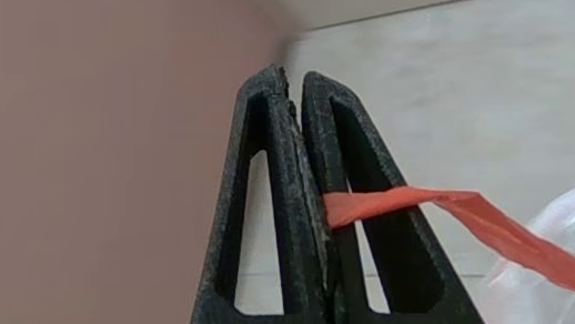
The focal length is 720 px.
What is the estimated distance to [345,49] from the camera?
1.305 meters

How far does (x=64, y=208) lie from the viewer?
3.119ft

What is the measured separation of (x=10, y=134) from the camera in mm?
893

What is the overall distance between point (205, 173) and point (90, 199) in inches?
9.43

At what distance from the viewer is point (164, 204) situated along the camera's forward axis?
43.56 inches

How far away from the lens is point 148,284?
3.487 ft

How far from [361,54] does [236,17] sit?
0.784 feet

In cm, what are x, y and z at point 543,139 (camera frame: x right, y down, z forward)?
(34.9, -3.2, 99.6)

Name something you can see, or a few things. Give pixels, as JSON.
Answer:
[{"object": "orange loop handle", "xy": [480, 225]}]

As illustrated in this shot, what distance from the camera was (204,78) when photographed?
47.58 inches

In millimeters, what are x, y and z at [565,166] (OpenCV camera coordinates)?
(364, 6, 957)

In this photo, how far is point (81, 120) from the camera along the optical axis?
38.91 inches

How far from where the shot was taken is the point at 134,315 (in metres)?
1.038

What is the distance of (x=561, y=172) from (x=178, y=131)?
1.883 ft
